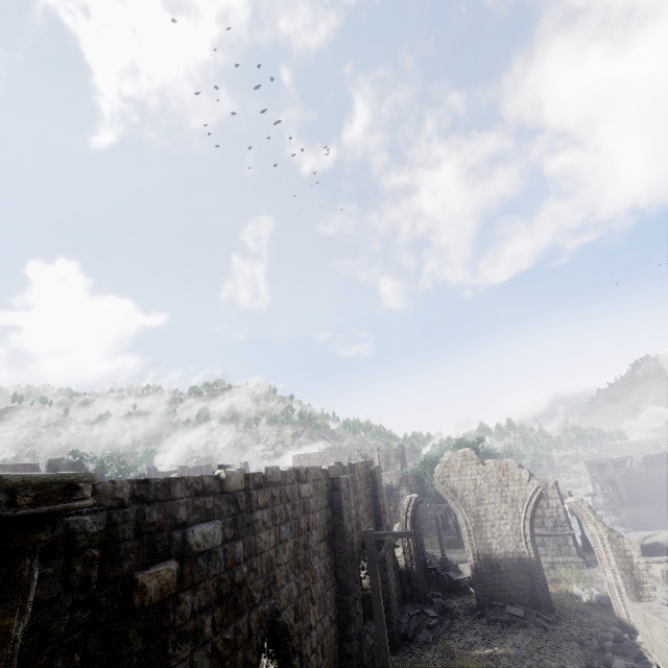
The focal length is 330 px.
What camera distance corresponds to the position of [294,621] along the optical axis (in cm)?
748

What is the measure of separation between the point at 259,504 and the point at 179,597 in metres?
2.42

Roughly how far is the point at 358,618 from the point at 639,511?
83543 mm

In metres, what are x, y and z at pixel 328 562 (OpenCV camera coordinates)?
(-0.17, 6.76, 9.91)

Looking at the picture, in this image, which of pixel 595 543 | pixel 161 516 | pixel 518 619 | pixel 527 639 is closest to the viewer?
pixel 161 516

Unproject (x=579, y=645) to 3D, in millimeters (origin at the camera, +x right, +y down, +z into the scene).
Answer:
(9757, 12367, 13258)

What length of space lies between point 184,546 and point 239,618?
206cm

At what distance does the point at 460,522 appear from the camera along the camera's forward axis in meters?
18.3

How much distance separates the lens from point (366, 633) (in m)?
12.2

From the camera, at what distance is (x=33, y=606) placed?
10.3 feet

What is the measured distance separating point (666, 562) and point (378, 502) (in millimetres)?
24050

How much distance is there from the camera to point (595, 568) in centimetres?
2334

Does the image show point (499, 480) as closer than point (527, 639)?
No

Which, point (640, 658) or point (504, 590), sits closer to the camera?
point (640, 658)

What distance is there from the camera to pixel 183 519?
5.29 meters

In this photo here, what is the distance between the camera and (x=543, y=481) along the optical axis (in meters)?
25.9

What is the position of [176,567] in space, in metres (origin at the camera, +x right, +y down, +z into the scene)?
(-2.29, 3.40, 4.87)

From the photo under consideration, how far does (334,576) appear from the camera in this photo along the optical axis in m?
10.1

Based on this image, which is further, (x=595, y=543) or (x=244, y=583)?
(x=595, y=543)

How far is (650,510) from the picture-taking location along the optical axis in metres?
63.2

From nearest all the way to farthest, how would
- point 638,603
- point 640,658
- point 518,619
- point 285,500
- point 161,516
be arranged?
point 161,516 → point 285,500 → point 640,658 → point 638,603 → point 518,619

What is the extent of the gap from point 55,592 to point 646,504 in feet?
326

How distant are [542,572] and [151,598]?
1941 cm
